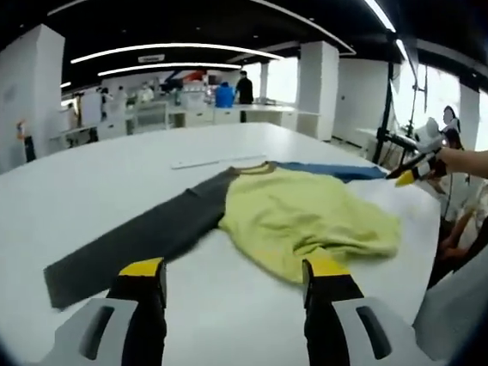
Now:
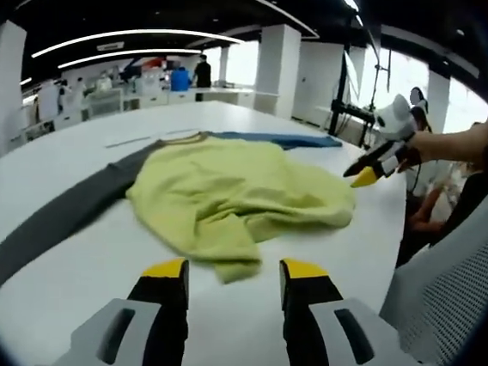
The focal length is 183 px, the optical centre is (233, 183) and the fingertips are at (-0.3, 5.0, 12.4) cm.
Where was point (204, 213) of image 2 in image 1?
[295, 246]
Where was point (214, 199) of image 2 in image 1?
[304, 235]
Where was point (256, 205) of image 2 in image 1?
[337, 241]
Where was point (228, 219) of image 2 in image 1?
[317, 252]
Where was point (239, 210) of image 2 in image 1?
[324, 244]
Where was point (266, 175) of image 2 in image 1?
[335, 210]
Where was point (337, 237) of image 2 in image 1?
[388, 265]
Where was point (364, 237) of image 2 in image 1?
[406, 265]
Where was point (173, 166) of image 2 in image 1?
[255, 198]
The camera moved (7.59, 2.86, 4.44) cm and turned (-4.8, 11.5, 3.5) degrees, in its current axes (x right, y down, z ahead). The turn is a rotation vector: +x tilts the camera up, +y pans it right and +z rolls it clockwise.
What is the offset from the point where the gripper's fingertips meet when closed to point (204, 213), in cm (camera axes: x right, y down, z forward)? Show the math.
Match in image 1: (295, 246)
Lens distortion: too large to triangulate
Estimated depth ≈ 20.1 cm
Right of the camera = (x − centre x) × depth / focal length = (204 − 233) × 20.1 / 183 = -3.2 cm
Down from the camera = (y − centre y) × depth / focal length = (213 − 183) × 20.1 / 183 = 3.3 cm
From the fingertips = (right, down, depth) − fingertips = (-3.2, 3.3, 20.1) − (-0.3, 5.0, 12.4) = (-2.9, -1.7, 7.7) cm
Is that point where the fingertips would close? no
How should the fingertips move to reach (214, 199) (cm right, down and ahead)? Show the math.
Match in image 1: (304, 235)
Lens distortion: too large to triangulate
Estimated depth ≈ 22.4 cm
Right of the camera = (x − centre x) × depth / focal length = (214 − 233) × 22.4 / 183 = -2.3 cm
Down from the camera = (y − centre y) × depth / focal length = (199 − 183) × 22.4 / 183 = 2.0 cm
From the fingertips = (right, down, depth) − fingertips = (-2.3, 2.0, 22.4) − (-0.3, 5.0, 12.4) = (-2.0, -3.0, 10.0) cm
Is that point where the fingertips would close? no
